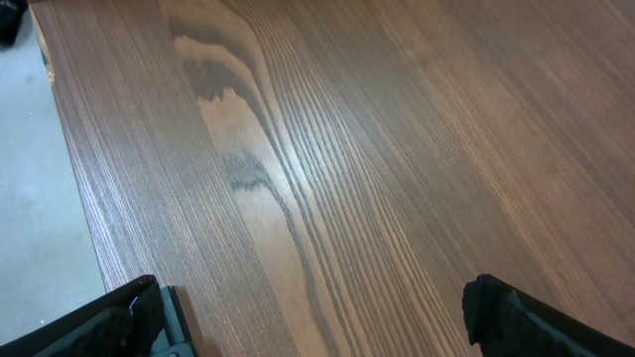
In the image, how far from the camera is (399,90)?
413 mm

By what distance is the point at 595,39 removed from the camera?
1.577 feet

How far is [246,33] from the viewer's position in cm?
42.1

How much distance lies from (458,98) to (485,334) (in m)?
0.386

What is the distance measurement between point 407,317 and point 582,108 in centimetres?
37.5

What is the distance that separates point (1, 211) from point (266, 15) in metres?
0.373

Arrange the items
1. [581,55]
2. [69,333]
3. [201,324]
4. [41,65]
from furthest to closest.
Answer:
[581,55] → [41,65] → [201,324] → [69,333]

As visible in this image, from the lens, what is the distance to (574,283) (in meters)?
0.351

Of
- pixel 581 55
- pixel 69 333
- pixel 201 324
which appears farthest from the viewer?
pixel 581 55

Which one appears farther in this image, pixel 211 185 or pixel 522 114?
pixel 522 114

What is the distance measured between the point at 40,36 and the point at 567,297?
26.84 inches

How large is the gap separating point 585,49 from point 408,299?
0.462 meters

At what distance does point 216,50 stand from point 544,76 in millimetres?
446

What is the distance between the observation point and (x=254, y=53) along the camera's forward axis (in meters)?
0.411

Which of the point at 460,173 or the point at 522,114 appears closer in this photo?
the point at 460,173

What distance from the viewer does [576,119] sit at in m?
0.426

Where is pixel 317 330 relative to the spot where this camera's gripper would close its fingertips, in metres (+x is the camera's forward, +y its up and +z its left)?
(0.215, -0.112, 0.000)

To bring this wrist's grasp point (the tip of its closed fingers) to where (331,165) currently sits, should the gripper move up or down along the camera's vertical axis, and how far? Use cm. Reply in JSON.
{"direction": "up", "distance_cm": 5.1}

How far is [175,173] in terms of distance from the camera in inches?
13.75

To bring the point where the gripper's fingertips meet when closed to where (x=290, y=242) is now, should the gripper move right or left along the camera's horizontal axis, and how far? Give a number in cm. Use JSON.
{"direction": "left", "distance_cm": 2.9}

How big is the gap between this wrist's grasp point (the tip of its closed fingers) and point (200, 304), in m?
0.256

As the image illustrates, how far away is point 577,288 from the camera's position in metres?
0.349

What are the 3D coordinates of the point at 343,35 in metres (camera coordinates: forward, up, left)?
(0.435, 0.196, -0.033)

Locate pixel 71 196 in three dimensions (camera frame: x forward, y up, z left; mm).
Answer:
(331, -18, 257)

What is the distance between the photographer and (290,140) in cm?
37.5

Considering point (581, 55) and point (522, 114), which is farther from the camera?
point (581, 55)

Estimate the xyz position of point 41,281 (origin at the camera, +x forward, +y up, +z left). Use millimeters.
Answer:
(303, -96, 265)
